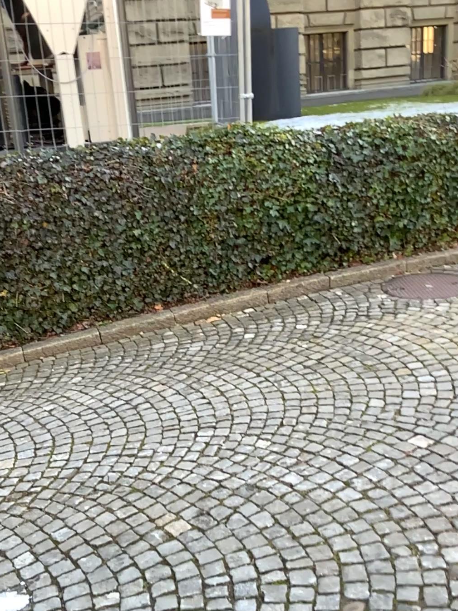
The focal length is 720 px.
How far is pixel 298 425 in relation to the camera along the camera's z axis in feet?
13.0

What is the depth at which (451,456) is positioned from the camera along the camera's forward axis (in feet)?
11.3

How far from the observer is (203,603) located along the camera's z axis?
2575 millimetres

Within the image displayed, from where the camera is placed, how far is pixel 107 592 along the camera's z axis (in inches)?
107

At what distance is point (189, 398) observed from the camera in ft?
14.8

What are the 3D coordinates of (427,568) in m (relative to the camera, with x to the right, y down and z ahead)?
(0.73, 0.97, 2.63)

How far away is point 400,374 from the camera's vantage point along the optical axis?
14.8 ft

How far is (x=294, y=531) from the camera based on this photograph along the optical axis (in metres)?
2.97

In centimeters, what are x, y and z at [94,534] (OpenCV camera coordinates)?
(-60, 101, 314)

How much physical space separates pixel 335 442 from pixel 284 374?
1005 mm

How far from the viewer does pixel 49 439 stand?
13.7 feet

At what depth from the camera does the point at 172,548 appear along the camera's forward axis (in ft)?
9.71

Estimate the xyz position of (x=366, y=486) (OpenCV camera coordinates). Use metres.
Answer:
(0.63, 0.83, 3.26)
